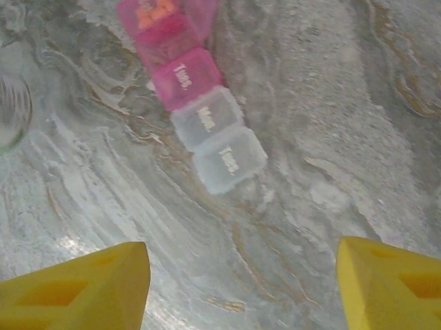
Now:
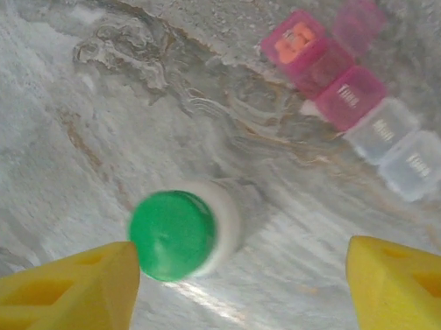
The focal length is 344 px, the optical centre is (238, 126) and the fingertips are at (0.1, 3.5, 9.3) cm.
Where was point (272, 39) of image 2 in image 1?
[128, 4]
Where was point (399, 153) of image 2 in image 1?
[215, 144]
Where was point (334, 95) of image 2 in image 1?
[170, 73]
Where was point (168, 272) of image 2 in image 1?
out of view
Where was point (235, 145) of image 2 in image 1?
[76, 107]
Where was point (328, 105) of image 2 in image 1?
[162, 82]
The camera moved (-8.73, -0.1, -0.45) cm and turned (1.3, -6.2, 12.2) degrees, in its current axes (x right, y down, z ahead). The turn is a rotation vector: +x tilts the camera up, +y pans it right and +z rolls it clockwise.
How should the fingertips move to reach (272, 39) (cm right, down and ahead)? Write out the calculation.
Same point in image 1: (128, 4)
Lens distortion: small
Corrected for the turn = (128, 4) rotated by (-1.3, 6.2, -12.2) degrees = (147, 37)
Parallax in x = 147 - 272 = -125 px
Pixels from centre = 147 - 238 = -91 px
Depth = (focal length * move right - pixels from centre * move ahead) / parallax = (344 * (-8.73) - (-91) * (-0.45)) / (-125) = (-3003.12 - 40.95) / (-125) = -3044.07 / (-125) = 24.4 cm
Right of the camera = (x - centre x) * depth / focal length = (272 - 238) * 24.4 / 344 = 2.4 cm
Down from the camera = (y - centre y) * depth / focal length = (39 - 126) * 24.4 / 344 = -6.2 cm
From the fingertips = (right, down, depth) - fingertips = (2.4, -6.2, 24.4) - (0.1, 3.5, 9.3) = (2.3, -9.7, 15.1) cm
Between the fingers? no
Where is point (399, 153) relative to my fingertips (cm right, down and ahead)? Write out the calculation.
Same point in image 1: (215, 144)
Lens distortion: small
Corrected for the turn = (215, 144) rotated by (-1.3, 6.2, -12.2) degrees = (257, 152)
Parallax in x = 257 - 399 = -142 px
Pixels from centre = 257 - 238 = 19 px
Depth = (focal length * move right - pixels from centre * move ahead) / parallax = (344 * (-8.73) - 19 * (-0.45)) / (-142) = (-3003.12 - (-8.55)) / (-142) = -2994.57 / (-142) = 21.1 cm
Right of the camera = (x - centre x) * depth / focal length = (399 - 238) * 21.1 / 344 = 9.9 cm
Down from the camera = (y - centre y) * depth / focal length = (153 - 126) * 21.1 / 344 = 1.7 cm
From the fingertips = (right, down, depth) - fingertips = (9.9, 1.7, 21.1) - (0.1, 3.5, 9.3) = (9.8, -1.8, 11.8) cm
Between the fingers? no
